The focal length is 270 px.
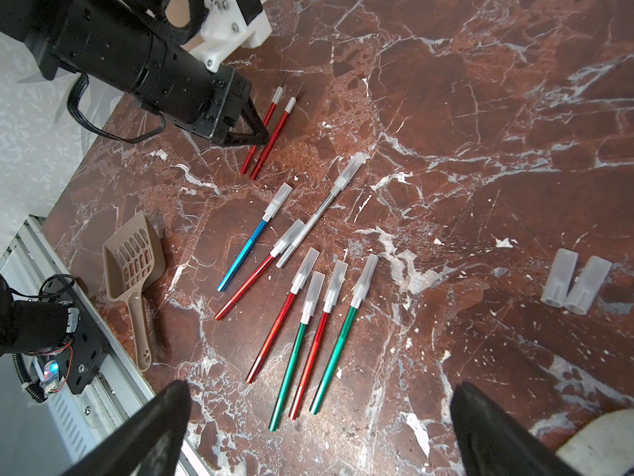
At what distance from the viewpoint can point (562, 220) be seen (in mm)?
211

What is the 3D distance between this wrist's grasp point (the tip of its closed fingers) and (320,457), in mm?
183

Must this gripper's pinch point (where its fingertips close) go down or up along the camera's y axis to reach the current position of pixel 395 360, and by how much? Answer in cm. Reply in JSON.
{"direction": "down", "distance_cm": 4.6}

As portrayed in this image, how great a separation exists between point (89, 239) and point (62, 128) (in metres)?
0.264

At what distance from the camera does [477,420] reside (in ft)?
0.260

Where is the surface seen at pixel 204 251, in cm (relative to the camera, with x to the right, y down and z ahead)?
(-14.5, 1.6, 34.6)

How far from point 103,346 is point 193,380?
6.35 inches

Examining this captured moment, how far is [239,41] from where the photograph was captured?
0.894 feet

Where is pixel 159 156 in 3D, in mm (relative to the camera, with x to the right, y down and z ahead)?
(-258, -126, 442)

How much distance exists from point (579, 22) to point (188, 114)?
1.229 feet

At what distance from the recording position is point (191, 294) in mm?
334

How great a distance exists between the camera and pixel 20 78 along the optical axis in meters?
0.482

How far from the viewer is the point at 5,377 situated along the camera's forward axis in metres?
0.431

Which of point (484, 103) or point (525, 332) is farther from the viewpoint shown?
point (484, 103)

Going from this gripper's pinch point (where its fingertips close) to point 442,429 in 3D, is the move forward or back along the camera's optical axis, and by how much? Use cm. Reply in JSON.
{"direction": "forward", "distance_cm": 10.8}

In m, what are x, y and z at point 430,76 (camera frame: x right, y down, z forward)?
(0.124, -0.164, 0.291)

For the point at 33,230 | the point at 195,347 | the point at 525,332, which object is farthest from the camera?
the point at 33,230

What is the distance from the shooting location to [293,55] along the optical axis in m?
0.385

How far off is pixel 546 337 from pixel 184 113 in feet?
1.145

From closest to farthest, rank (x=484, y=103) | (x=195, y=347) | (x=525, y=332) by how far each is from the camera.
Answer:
1. (x=525, y=332)
2. (x=484, y=103)
3. (x=195, y=347)

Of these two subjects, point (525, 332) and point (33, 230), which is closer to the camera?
point (525, 332)

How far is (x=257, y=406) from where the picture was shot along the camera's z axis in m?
0.263

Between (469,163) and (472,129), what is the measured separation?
0.034 metres

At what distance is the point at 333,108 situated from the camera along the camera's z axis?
1.083 ft

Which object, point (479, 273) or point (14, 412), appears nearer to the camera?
point (479, 273)

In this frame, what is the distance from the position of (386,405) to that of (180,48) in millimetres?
337

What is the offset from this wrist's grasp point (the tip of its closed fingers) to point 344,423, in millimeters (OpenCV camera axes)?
(23, 98, 135)
